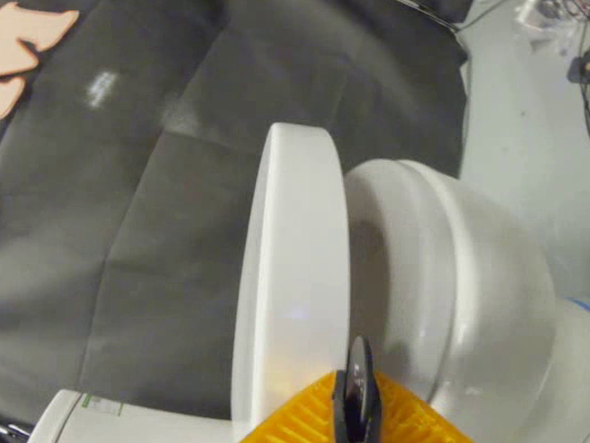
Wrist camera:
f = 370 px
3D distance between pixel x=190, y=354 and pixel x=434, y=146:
0.77 meters.
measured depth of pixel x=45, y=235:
0.63 meters.
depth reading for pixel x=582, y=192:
0.43 meters.
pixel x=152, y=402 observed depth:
0.62 meters.
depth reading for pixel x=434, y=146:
0.85 meters.
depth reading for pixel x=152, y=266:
0.68 meters.
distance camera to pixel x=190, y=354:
0.67 meters.
